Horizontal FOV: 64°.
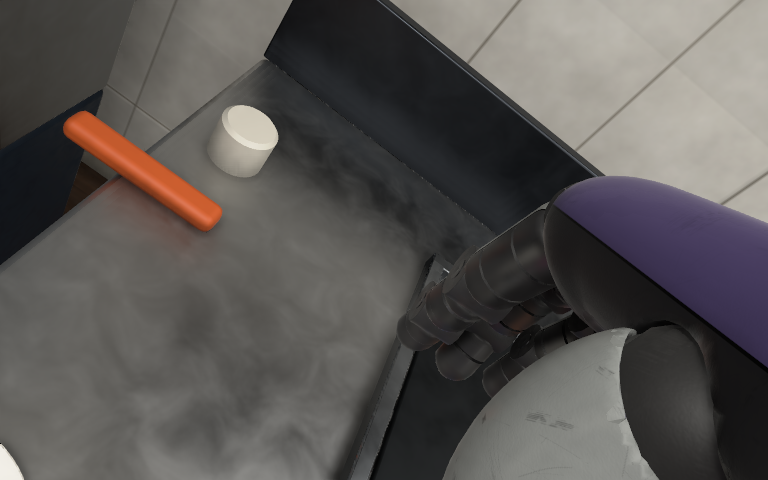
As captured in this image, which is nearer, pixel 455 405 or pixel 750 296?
pixel 750 296

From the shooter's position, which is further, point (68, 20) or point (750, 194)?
point (750, 194)

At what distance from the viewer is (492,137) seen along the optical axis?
867mm

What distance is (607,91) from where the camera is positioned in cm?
121.4

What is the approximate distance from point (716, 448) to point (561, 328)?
0.676 ft

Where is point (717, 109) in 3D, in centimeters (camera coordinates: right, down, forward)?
(64.1, -25.1, 117.3)

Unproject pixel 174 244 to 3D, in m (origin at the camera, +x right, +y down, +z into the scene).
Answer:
(-0.214, 0.005, 0.624)

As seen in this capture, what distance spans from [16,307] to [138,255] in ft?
0.388

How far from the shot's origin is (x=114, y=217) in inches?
23.80

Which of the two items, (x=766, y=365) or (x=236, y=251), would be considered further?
(x=236, y=251)

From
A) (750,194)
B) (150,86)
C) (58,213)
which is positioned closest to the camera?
(750,194)

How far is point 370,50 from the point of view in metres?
0.845

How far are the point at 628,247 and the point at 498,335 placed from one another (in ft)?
0.625

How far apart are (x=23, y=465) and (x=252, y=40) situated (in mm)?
1124

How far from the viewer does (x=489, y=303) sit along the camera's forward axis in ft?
0.877

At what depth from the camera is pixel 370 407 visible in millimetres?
625

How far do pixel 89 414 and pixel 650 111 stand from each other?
1.125 m

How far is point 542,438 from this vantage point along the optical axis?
12.3 centimetres

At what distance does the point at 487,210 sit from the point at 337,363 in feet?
1.311

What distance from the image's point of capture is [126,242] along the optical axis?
0.595 m

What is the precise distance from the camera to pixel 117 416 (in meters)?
0.497

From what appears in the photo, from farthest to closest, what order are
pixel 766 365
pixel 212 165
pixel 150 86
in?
1. pixel 150 86
2. pixel 212 165
3. pixel 766 365

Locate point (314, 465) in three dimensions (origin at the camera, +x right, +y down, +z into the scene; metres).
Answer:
(-0.065, 0.209, 0.567)
